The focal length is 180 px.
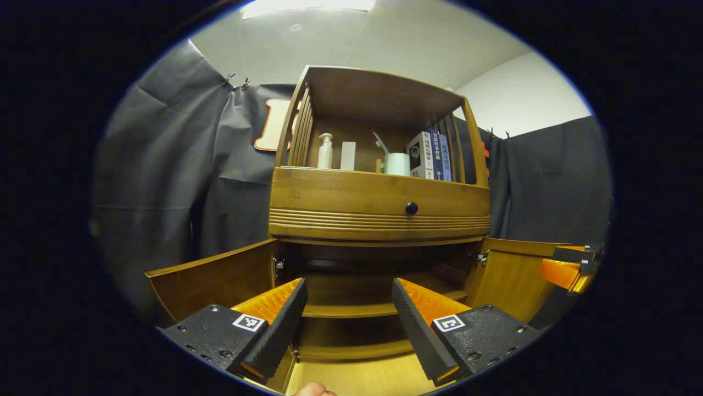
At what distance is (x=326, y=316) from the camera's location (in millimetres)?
289

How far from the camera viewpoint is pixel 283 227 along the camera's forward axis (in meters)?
0.30

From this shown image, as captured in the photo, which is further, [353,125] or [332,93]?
[353,125]

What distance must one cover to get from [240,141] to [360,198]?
66.7cm

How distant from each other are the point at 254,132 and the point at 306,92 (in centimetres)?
36.9

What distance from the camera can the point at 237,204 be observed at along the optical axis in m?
0.64

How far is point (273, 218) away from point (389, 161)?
14.51 inches

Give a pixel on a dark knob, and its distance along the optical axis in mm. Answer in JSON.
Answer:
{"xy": [411, 208], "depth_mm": 331}

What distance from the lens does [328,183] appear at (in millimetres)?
317

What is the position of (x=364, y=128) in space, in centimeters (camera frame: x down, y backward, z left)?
(-35.1, -70.6, -6.2)

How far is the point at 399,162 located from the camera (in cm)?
48.9

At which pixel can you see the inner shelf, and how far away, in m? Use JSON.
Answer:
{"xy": [346, 309], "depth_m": 0.321}

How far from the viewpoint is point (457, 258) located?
47.9 centimetres

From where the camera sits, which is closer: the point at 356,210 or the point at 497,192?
the point at 356,210

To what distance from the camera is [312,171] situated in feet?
1.03

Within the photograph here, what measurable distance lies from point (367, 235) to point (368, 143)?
51.8 centimetres

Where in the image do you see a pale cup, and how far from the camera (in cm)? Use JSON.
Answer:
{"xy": [397, 164], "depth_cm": 48.8}

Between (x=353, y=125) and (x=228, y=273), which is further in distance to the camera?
(x=353, y=125)

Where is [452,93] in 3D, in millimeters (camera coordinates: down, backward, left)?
(-433, -440, -365)

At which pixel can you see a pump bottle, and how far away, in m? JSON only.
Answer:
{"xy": [325, 151], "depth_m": 0.561}

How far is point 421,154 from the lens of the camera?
579 mm

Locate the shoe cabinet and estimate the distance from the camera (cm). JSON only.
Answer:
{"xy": [379, 204], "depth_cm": 32.9}
